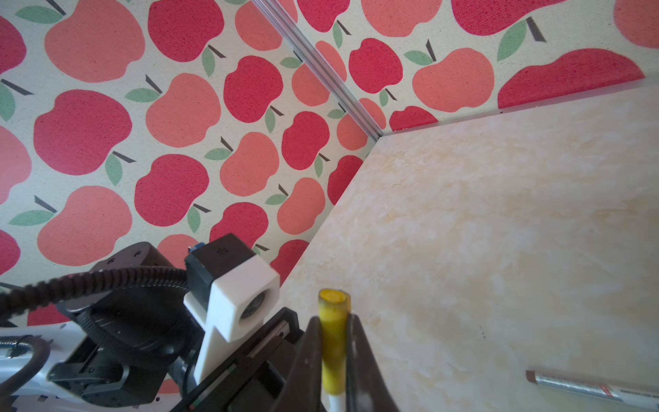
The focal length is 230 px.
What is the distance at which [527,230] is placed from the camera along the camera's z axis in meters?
0.297

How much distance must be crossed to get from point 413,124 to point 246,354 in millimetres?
690

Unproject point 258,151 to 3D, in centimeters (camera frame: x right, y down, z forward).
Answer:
(-22.2, -12.4, 69.1)

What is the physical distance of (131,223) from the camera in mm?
576

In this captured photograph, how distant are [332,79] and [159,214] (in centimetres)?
61.8

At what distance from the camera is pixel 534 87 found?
0.415 meters

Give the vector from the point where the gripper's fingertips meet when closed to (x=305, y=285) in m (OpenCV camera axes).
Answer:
(-0.071, 0.170, 0.508)

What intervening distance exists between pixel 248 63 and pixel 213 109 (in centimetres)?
16.2

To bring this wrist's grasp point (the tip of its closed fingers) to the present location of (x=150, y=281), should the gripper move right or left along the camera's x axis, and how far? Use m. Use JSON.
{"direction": "left", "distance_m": 0.099}

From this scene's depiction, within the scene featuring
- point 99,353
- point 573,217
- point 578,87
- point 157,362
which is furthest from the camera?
point 578,87

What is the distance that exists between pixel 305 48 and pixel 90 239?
2.397 feet

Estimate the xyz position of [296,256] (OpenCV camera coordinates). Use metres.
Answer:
(-0.123, 0.191, 0.772)

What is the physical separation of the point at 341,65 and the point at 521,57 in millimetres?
446

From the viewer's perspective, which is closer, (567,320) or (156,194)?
(567,320)

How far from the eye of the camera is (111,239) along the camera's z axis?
22.15 inches

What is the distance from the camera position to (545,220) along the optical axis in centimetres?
28.9

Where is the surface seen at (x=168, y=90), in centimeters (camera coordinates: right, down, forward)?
(-41.6, -24.8, 57.9)

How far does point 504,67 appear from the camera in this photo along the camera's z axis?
1.385 feet

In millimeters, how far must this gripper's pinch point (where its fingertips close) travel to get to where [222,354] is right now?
103

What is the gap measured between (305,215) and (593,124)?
25.89 inches

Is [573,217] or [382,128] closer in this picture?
[573,217]

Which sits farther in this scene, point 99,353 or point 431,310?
point 431,310

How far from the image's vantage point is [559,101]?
377mm

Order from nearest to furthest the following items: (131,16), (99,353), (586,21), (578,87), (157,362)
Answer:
(157,362) → (99,353) → (586,21) → (578,87) → (131,16)

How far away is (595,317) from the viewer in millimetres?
215

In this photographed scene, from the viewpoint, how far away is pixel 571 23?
325 millimetres

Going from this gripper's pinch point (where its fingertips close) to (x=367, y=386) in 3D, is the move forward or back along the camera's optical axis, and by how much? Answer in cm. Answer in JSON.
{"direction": "back", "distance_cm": 3.5}
